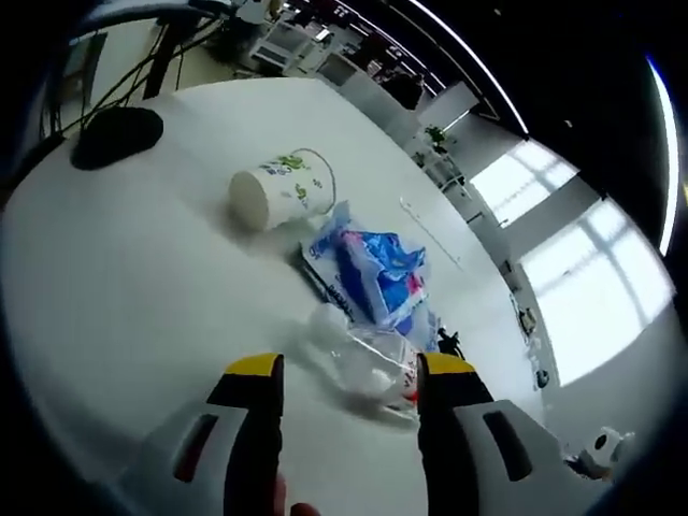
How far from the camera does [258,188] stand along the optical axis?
0.481 ft

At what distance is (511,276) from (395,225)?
7.676 feet

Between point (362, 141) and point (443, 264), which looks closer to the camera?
point (443, 264)

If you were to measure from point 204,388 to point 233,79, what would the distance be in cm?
294.7

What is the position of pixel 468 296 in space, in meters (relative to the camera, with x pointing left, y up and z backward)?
(-0.296, -0.100, -0.511)

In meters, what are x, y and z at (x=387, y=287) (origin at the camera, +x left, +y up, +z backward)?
(-0.040, -0.034, -0.240)

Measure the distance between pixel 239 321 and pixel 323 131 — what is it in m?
0.416

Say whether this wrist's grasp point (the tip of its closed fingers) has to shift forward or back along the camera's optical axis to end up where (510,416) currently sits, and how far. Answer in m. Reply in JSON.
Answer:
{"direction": "back", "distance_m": 0.082}

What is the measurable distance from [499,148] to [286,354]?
539.9 centimetres

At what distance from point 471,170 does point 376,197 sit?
4.865 metres

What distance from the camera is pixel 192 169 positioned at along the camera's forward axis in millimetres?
165

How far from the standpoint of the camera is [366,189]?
15.61 inches

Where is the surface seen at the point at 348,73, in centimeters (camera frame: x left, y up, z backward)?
(1.5, 171.3, -162.6)

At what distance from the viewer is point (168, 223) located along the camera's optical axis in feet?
0.425

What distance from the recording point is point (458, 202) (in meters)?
3.214

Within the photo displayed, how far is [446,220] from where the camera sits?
2.483ft

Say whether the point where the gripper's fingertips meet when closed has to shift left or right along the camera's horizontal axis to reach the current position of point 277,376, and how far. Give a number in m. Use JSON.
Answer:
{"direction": "left", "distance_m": 0.029}

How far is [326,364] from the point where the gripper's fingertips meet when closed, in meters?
0.059

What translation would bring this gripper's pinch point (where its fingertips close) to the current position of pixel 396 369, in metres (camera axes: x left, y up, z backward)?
(-0.035, -0.029, -0.019)

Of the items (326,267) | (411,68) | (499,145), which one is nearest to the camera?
(326,267)

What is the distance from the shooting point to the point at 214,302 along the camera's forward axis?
13.3cm

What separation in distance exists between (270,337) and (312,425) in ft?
0.240

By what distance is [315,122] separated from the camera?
1.395 ft

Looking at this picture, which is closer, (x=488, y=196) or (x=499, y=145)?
(x=488, y=196)

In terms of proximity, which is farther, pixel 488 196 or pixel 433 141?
pixel 488 196

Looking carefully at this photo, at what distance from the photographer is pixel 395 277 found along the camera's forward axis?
22.7cm

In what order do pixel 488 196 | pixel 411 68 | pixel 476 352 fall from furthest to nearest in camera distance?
pixel 411 68 → pixel 488 196 → pixel 476 352
